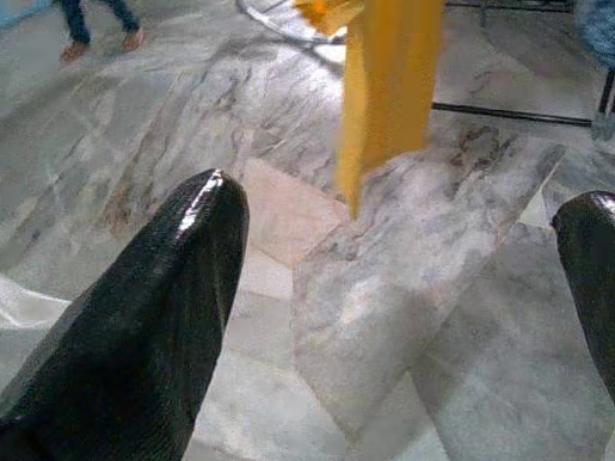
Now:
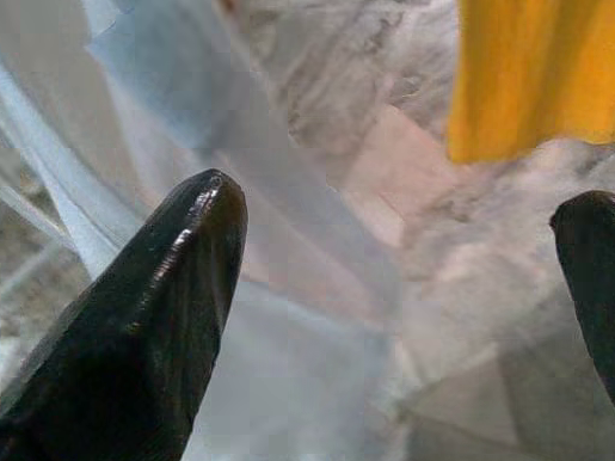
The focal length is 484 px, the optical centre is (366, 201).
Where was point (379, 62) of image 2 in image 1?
[235, 118]
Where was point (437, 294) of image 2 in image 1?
[341, 338]
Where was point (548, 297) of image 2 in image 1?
[449, 315]
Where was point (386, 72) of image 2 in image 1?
[245, 126]
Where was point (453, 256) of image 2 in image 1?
[349, 296]
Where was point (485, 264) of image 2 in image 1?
[382, 297]
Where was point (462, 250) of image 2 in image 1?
[357, 288]
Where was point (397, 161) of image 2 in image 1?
[273, 212]
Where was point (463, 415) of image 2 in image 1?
[394, 457]
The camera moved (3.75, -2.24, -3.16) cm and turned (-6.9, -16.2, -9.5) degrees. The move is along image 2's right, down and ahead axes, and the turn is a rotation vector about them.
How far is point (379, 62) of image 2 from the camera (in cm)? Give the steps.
Same point in image 1: (235, 118)
Lens distortion: small
Corrected for the turn = (235, 118) rotated by (6.9, 16.2, 9.5) degrees = (393, 51)
Parallax in x = 393 - 379 = 14 px
Pixels from centre = 393 - 366 = 27 px
Depth = (focal length · move right - pixels from centre · move ahead) / parallax = (484 · 3.75 - 27 · (-3.16)) / 14 = (1815 - (-85.32)) / 14 = 1900.32 / 14 = 135.7 cm
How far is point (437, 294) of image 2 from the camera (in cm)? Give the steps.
Same point in image 1: (341, 338)
Lens distortion: small
Corrected for the turn = (341, 338) rotated by (6.9, 16.2, 9.5) degrees = (461, 284)
Parallax in x = 461 - 437 = 24 px
Pixels from centre = 461 - 366 = 95 px
Depth = (focal length · move right - pixels from centre · move ahead) / parallax = (484 · 3.75 - 95 · (-3.16)) / 24 = (1815 - (-300.2)) / 24 = 2115.2 / 24 = 88.1 cm
